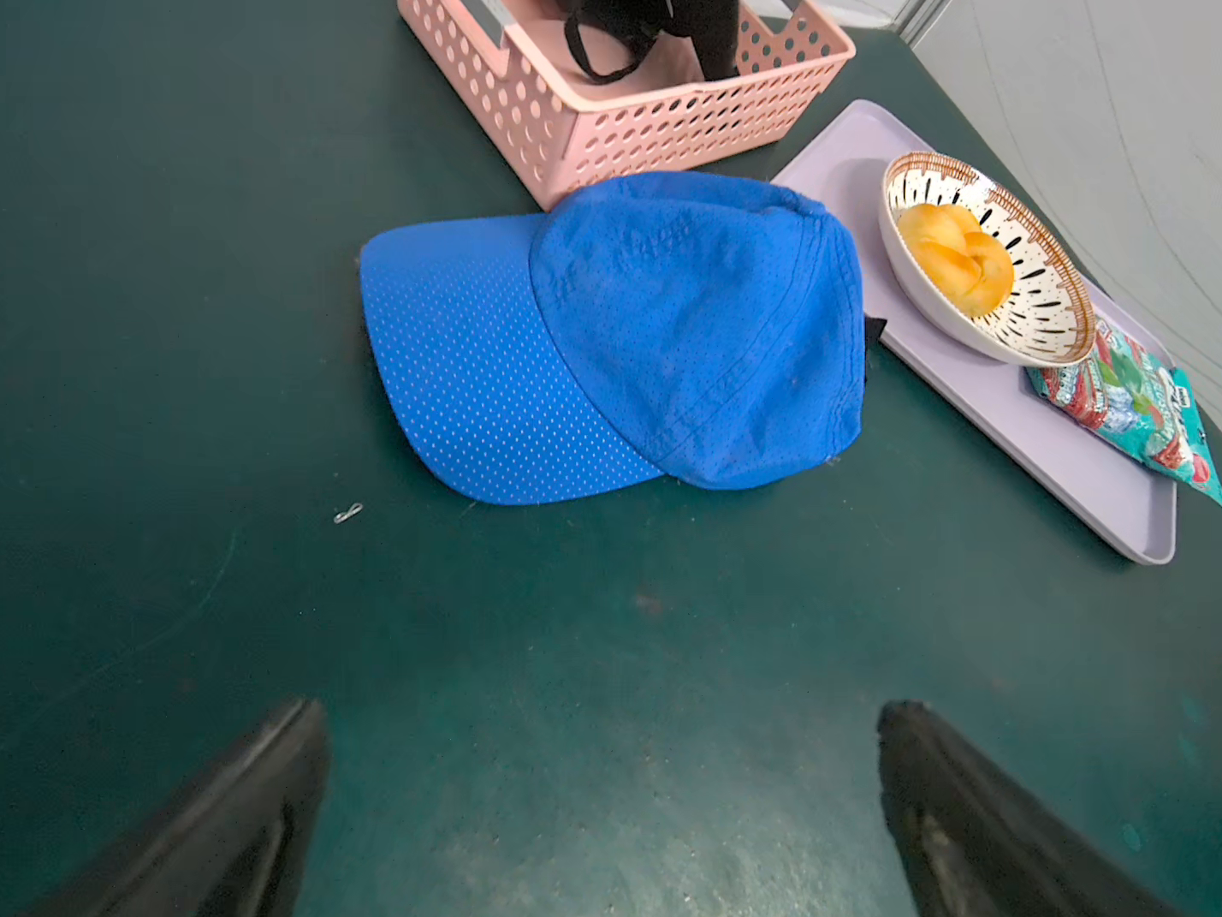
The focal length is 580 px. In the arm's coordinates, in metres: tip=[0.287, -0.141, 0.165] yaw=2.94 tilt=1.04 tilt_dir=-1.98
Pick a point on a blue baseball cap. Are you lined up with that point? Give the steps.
Blue baseball cap: at (614, 339)
Where the gripper would land if it went straight down: (462, 757)
Error right in the picture ≈ 0.045 m
Error up in the picture ≈ 0.160 m
Picture right, in the arm's axes = (cos(yaw), sin(yaw)) = (cos(2.94), sin(2.94)) = (-0.980, 0.200)
Picture up, in the arm's axes = (-sin(yaw), cos(yaw)) = (-0.200, -0.980)
Move = error right × picture right + error up × picture up = 0.045 × (-0.980, 0.200) + 0.160 × (-0.200, -0.980) = (-0.076, -0.148) m
New position = tip + move = (0.287, -0.141) + (-0.076, -0.148) = (0.211, -0.289) m
Length of the move = √((-0.076)² + (-0.148)²) = 0.166 m
Lined up (within 0.02 m)? 0.166 ≥ 0.02, so no
